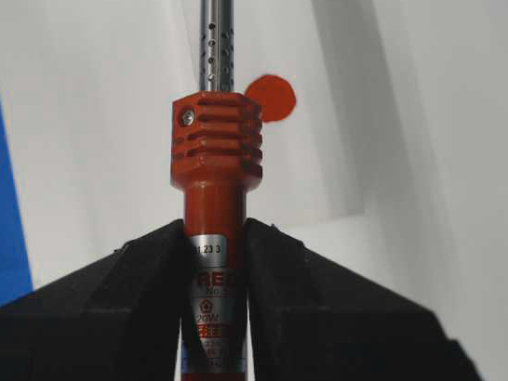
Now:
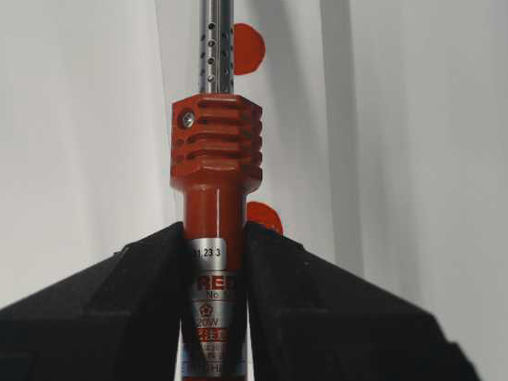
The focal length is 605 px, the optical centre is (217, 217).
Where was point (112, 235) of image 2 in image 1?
[145, 141]
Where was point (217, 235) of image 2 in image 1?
moved
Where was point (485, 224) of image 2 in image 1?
[491, 94]
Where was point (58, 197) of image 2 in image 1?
[95, 112]
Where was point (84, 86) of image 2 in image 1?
[114, 13]
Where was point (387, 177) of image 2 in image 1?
[393, 61]
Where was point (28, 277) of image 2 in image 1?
[71, 188]
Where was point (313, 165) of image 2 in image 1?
[321, 47]
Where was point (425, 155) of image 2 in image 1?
[426, 38]
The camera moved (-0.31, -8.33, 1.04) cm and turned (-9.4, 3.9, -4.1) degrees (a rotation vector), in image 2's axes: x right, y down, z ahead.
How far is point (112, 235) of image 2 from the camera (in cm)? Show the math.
Same point in image 1: (145, 141)
Lens distortion: small
Corrected for the turn = (145, 141) rotated by (9.4, -3.9, 4.1) degrees = (109, 29)
Shift in y = 29 - 235 = -206 px
Pixels from centre = 29 - 217 = -188 px
Depth = (focal length × move down - pixels from centre × move ahead) / shift = (605 × (-8.33) - (-188) × 1.04) / (-206) = (-5039.65 - (-195.52)) / (-206) = -4844.13 / (-206) = 23.5 cm
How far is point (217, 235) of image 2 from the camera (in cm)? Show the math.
Same point in image 1: it moved, so can't triangulate
Depth ≈ 14.7 cm
